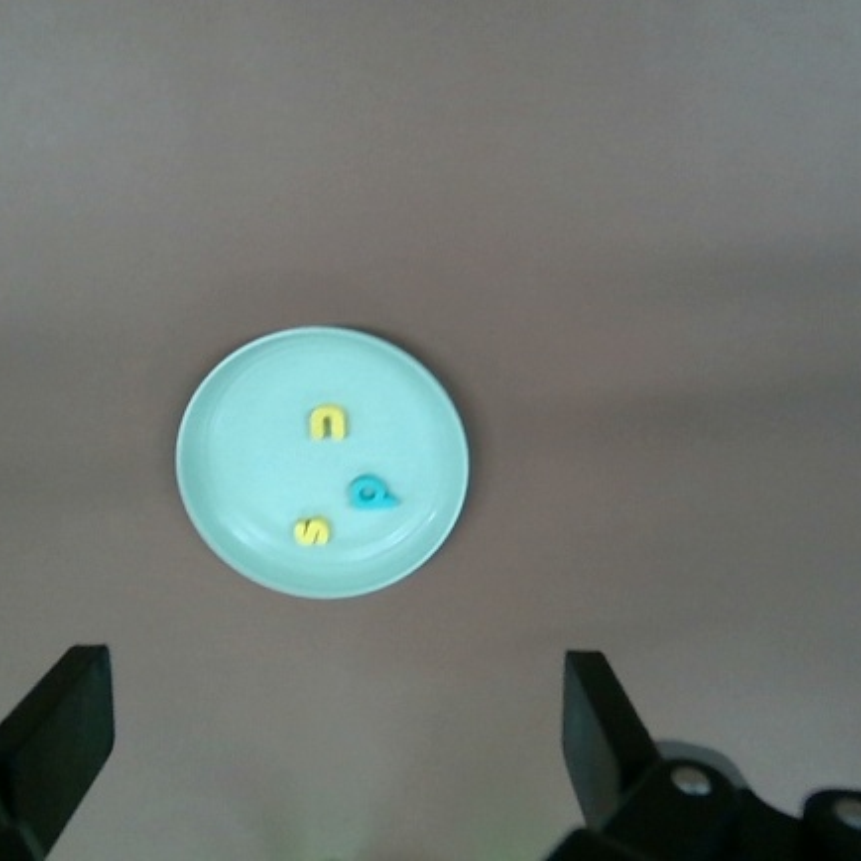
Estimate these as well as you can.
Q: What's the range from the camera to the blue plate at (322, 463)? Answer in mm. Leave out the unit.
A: 543
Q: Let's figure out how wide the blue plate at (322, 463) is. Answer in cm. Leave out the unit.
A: 19.8
